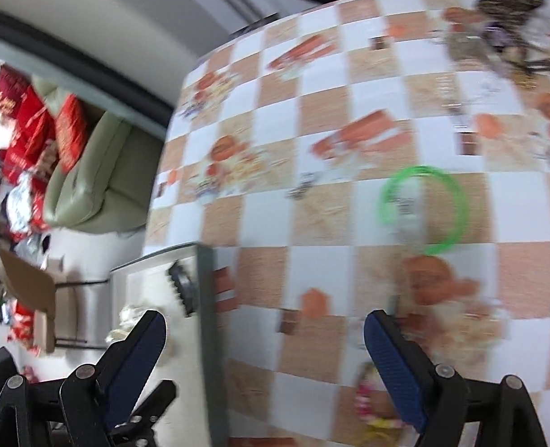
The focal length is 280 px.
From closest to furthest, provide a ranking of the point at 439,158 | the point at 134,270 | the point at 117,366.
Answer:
the point at 117,366, the point at 439,158, the point at 134,270

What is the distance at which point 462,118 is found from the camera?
21.5 centimetres

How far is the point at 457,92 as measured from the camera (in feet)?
0.727

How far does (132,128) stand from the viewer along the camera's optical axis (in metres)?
1.020

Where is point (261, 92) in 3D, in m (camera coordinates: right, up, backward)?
(-0.017, 0.187, -0.364)

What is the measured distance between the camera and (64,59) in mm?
600

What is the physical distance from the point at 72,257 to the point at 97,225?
1.298 m

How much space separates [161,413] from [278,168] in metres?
0.270

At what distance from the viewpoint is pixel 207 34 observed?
2.765 ft

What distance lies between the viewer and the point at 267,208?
30.8 cm

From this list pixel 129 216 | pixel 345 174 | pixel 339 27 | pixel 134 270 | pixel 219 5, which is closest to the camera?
pixel 345 174

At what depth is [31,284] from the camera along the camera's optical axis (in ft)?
3.478

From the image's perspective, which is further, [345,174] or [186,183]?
[186,183]

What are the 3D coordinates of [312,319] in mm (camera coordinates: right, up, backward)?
(35, -89, -247)

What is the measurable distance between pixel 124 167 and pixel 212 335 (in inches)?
37.37

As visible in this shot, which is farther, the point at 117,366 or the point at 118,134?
the point at 118,134

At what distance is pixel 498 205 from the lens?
183 millimetres

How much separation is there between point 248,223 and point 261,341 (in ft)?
0.434

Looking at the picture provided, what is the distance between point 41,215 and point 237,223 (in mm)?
2719

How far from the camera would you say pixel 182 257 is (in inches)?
13.59

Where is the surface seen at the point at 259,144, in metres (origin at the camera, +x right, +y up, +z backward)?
(-0.019, 0.100, -0.340)

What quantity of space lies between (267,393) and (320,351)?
7.6cm
